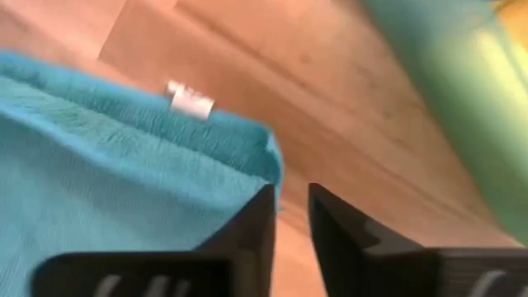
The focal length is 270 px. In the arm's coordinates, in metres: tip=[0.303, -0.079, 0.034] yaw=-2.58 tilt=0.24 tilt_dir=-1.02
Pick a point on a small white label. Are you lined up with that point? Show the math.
Small white label: at (190, 101)
Spot straight below the gripper: (286, 172)
Offset right in the picture ~ -0.054 m
Offset up in the picture ~ 0.041 m
Picture right, in the arm's axes = (cos(yaw), sin(yaw)) = (cos(-2.58), sin(-2.58)) = (-0.846, -0.533)
Picture up, in the arm's axes = (-sin(yaw), cos(yaw)) = (0.533, -0.846)
Move = offset right * picture right + offset up * picture up = -0.054 * (-0.846, -0.533) + 0.041 * (0.533, -0.846) = (0.068, -0.006) m
Goal = tip + move = (0.303, -0.079) + (0.068, -0.006) = (0.371, -0.085) m
Length of the move = sqrt(0.068**2 + (-0.006)**2) = 0.068 m
Lined up (within 0.02 m)? 0.068 >= 0.02, so no
